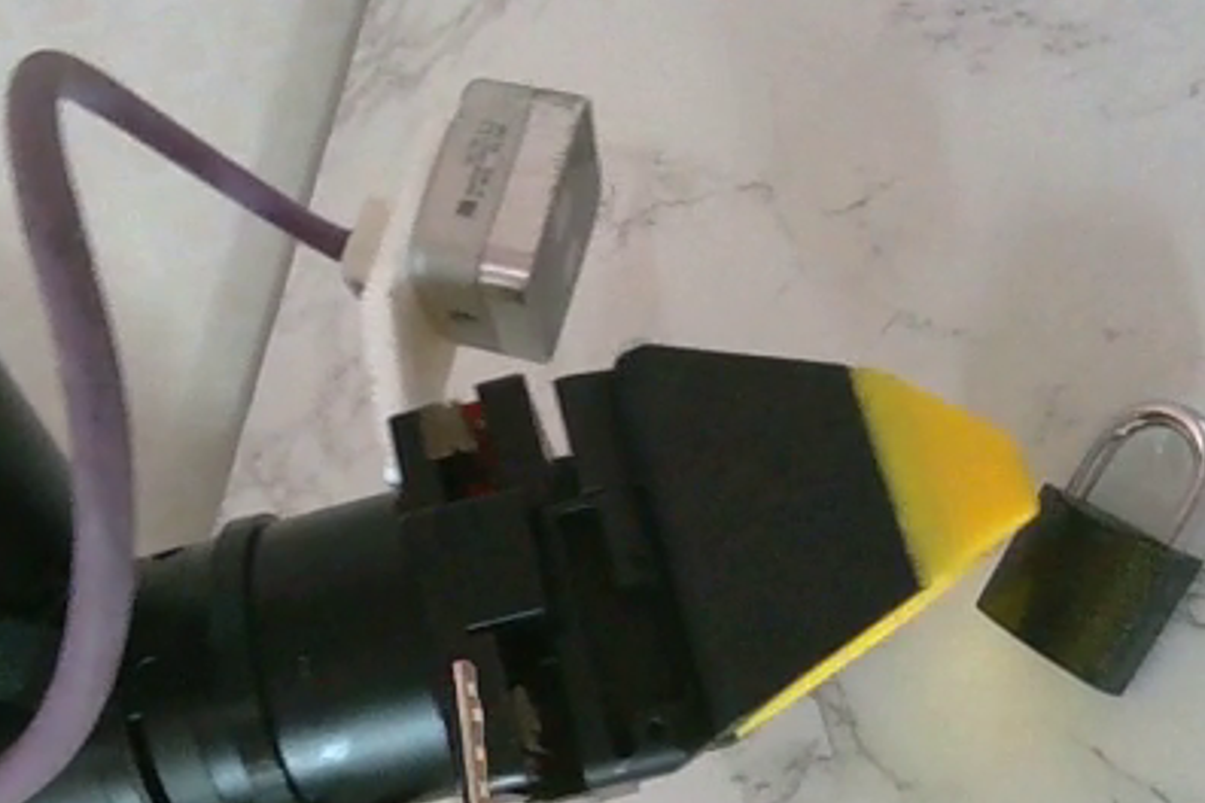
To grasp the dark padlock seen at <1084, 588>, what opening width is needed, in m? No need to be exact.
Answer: 0.03 m.
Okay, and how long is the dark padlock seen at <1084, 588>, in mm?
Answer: 51 mm.
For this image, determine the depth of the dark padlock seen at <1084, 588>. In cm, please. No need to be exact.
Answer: 21 cm.
